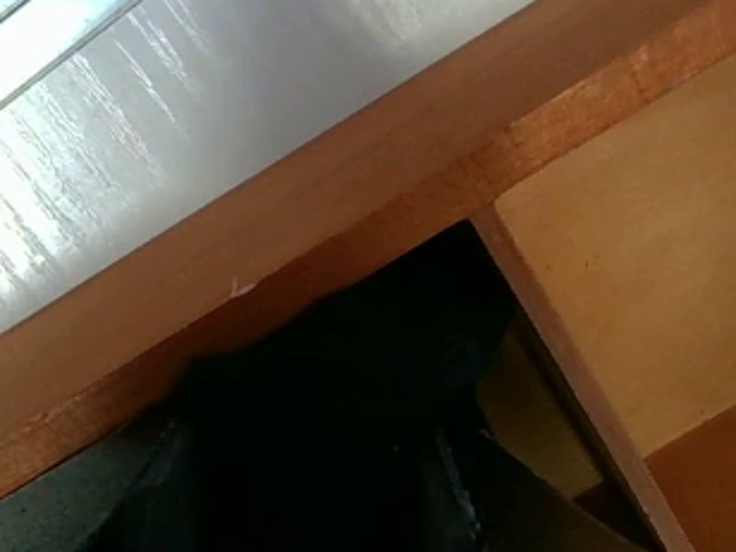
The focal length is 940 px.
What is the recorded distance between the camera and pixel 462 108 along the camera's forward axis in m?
0.126

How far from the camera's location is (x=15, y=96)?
0.153m

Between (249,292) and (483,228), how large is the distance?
32 millimetres

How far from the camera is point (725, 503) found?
17.0 cm

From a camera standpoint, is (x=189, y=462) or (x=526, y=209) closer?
(x=189, y=462)

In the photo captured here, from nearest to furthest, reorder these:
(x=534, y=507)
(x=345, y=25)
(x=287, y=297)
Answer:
(x=534, y=507)
(x=287, y=297)
(x=345, y=25)

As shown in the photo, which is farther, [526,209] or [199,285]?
[526,209]

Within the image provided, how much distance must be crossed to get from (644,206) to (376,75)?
0.056 metres

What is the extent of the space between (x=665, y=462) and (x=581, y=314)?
34mm

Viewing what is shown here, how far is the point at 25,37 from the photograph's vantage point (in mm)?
153

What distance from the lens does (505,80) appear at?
12.5cm

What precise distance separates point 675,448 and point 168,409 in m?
0.108

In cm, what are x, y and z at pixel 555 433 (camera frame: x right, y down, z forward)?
(3.5, 3.0, 17.7)

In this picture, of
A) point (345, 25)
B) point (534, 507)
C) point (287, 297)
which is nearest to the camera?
point (534, 507)

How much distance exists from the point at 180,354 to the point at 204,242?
28 mm

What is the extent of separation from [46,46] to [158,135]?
0.93 inches

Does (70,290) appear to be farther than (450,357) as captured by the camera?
Yes

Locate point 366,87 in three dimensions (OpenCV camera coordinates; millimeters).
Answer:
(0, -31, 154)

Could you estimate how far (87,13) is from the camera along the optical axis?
15.2 centimetres

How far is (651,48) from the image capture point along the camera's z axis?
11.0 cm

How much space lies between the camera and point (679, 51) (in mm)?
111

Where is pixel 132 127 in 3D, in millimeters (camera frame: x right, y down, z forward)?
(-39, -24, 153)

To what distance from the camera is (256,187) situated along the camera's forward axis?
150mm
